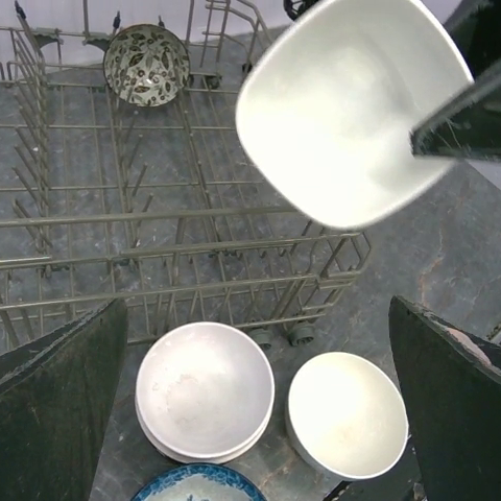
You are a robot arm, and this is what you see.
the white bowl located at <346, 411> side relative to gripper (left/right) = Right.
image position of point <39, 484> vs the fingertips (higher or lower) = Lower.
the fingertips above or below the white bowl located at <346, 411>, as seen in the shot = Above.
